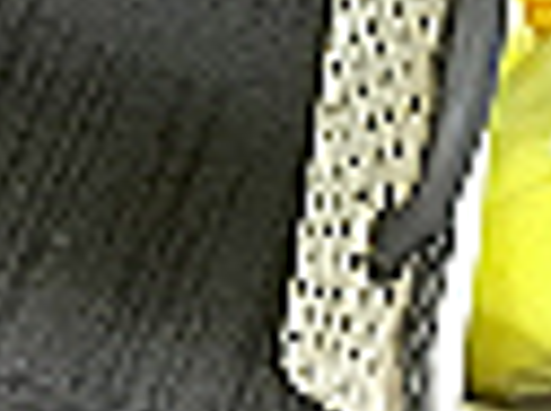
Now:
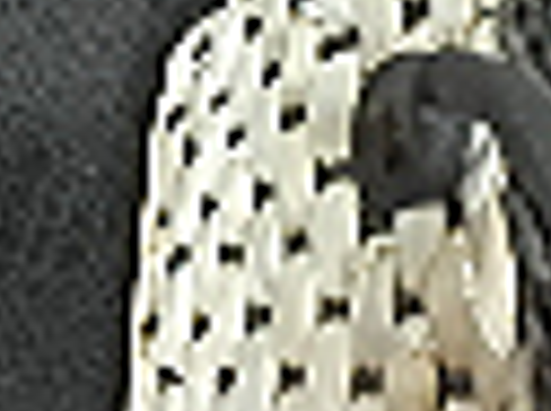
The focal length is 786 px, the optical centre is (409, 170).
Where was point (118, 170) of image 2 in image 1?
out of view
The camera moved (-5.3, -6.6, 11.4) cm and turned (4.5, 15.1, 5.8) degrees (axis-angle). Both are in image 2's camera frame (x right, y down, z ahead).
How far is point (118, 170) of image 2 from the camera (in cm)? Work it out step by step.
Match in image 1: out of view, so can't triangulate
Depth ≈ 29.7 cm
